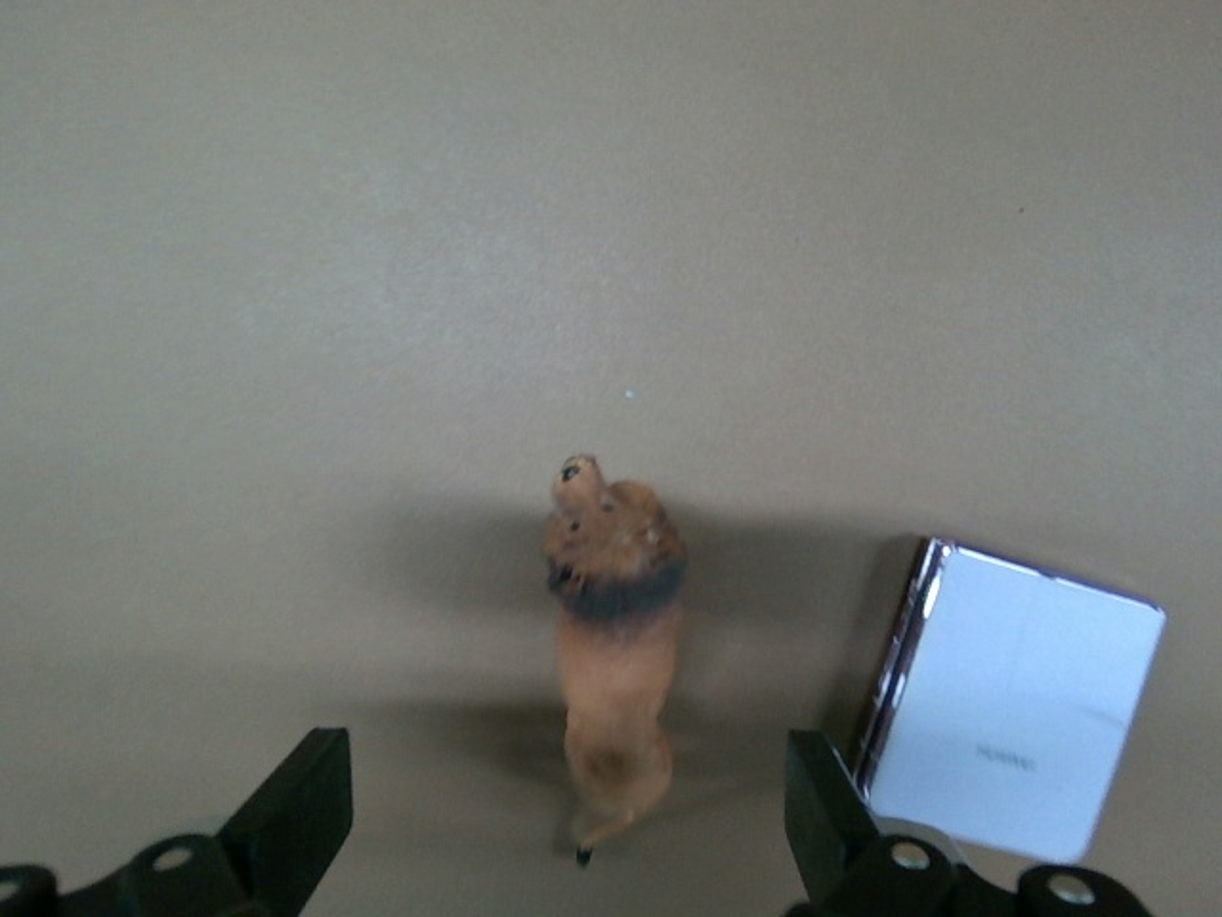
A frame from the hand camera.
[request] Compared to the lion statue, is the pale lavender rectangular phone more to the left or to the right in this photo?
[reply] Right.
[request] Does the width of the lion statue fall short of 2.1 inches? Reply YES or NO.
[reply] YES.
